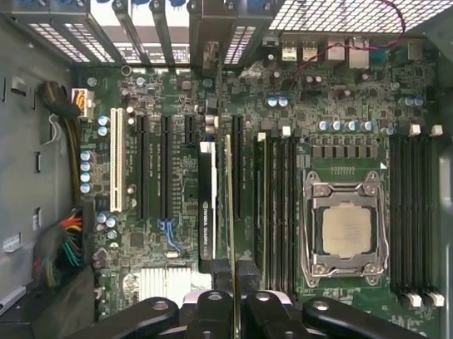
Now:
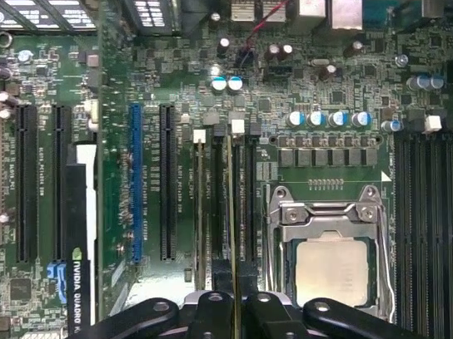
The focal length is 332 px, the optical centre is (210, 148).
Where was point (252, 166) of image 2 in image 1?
[294, 157]
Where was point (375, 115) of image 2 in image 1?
[376, 124]
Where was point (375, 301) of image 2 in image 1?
[376, 249]
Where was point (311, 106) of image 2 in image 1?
[333, 117]
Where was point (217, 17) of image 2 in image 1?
[272, 57]
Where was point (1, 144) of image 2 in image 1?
[125, 141]
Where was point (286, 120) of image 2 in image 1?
[316, 126]
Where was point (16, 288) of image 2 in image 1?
[134, 239]
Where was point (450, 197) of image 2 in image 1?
[427, 180]
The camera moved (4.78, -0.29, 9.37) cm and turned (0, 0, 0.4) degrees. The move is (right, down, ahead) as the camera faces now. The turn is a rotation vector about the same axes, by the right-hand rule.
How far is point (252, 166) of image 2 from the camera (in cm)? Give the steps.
In image 1: (294, 157)
Lens distortion: small
Corrected for the turn = (294, 157) rotated by (0, 0, -0.4) degrees = (294, 156)
Shift in x = 294 − 252 = 42 px
Pixels from centre = 294 − 210 = 84 px
Depth = (focal length × move right − pixels from centre × move ahead) ÷ shift = (332 × 4.78 − 84 × 9.37) ÷ 42 = (1586.96 − 787.08) ÷ 42 = 799.88 ÷ 42 = 19.0 cm
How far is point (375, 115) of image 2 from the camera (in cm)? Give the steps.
In image 1: (376, 124)
Lens distortion: small
Corrected for the turn = (376, 124) rotated by (0, 0, -0.4) degrees = (376, 123)
Shift in y = 123 − 115 = 8 px, too small to triangulate
Depth ≈ 20.4 cm
